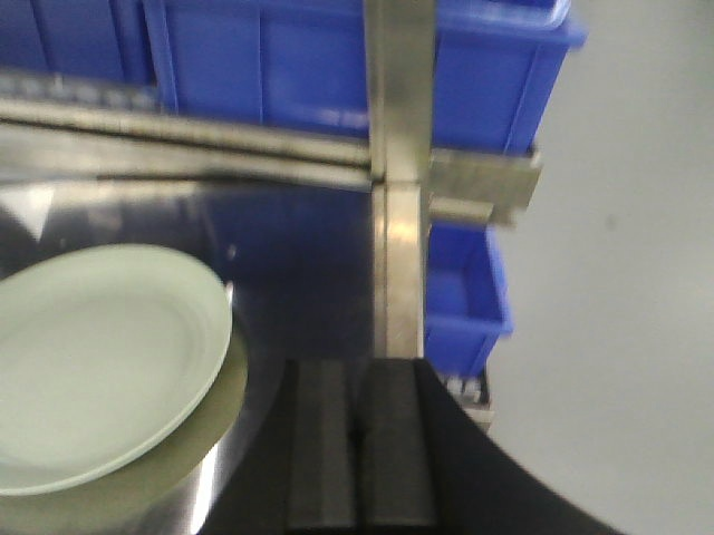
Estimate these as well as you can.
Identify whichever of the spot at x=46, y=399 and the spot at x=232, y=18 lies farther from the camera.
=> The spot at x=232, y=18
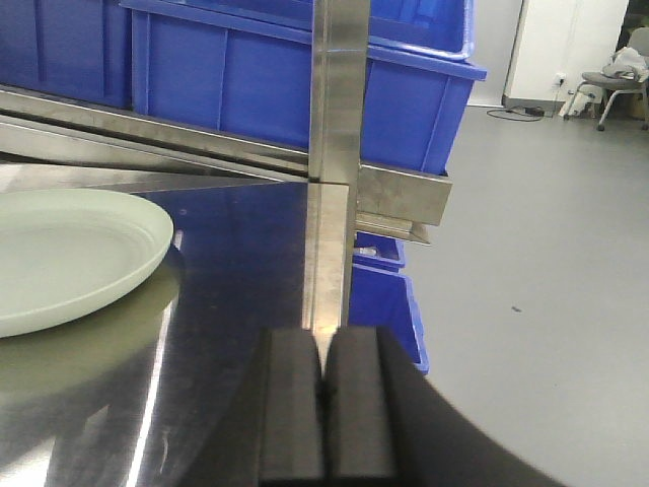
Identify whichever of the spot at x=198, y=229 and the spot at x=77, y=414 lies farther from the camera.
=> The spot at x=198, y=229
